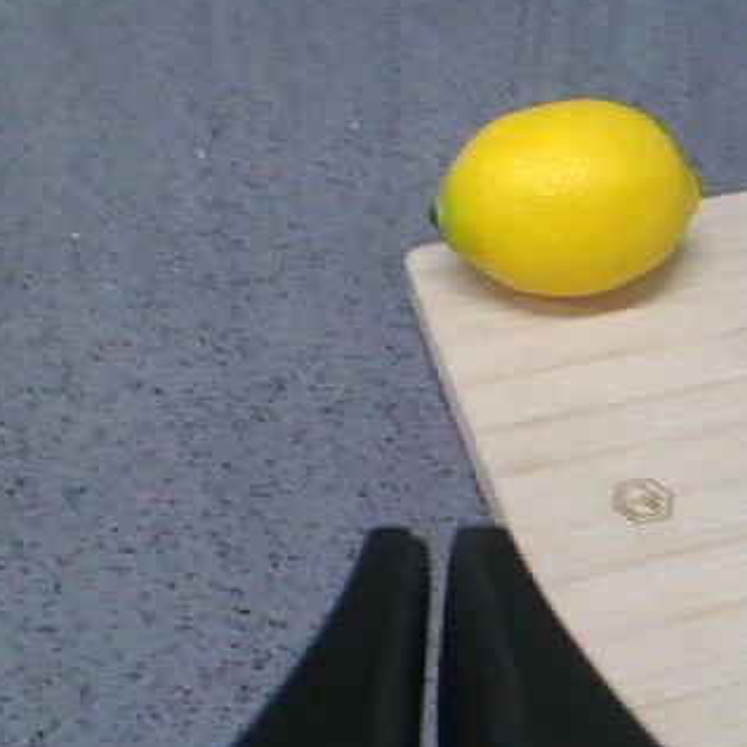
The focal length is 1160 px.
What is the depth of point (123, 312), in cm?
43.6
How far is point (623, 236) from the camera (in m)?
0.371
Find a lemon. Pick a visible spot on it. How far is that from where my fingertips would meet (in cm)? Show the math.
Where the fingertips would meet: at (435, 610), depth ≈ 11.6 cm
Lemon: at (571, 196), depth ≈ 36.5 cm
Ahead = object depth − fingertip depth = 36.5 − 11.6 = 24.9 cm
Right of the fingertips ≈ 4.2 cm
Down from the fingertips ≈ -5.9 cm
Straight-line distance = √(ahead² + right² + down²) = √(24.9² + 4.2² + (-5.9)²) = 25.9 cm
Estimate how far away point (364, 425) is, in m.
0.385
